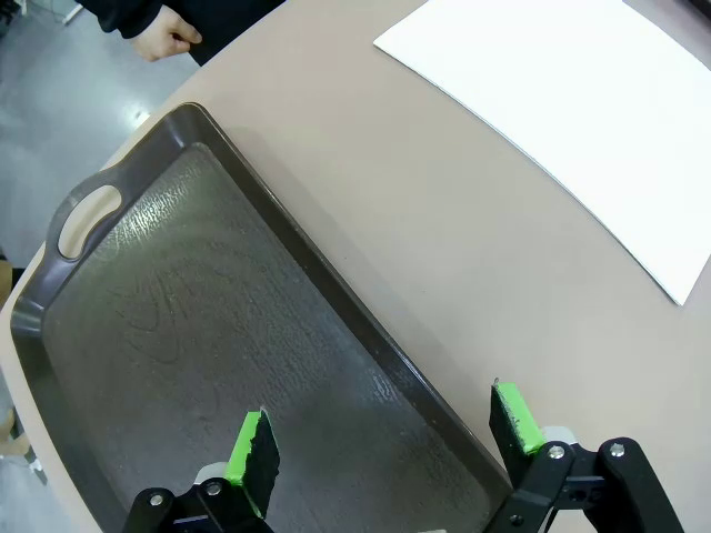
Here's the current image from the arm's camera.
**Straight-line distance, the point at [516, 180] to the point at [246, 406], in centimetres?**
The direct distance between the point at [516, 180] and the point at [246, 406] works out to 23.4 centimetres.

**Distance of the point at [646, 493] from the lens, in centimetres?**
The z-distance from the camera to the point at [646, 493] is 6.7 centimetres.

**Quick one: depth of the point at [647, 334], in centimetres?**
The point at [647, 334] has a depth from the camera of 21.9 centimetres.

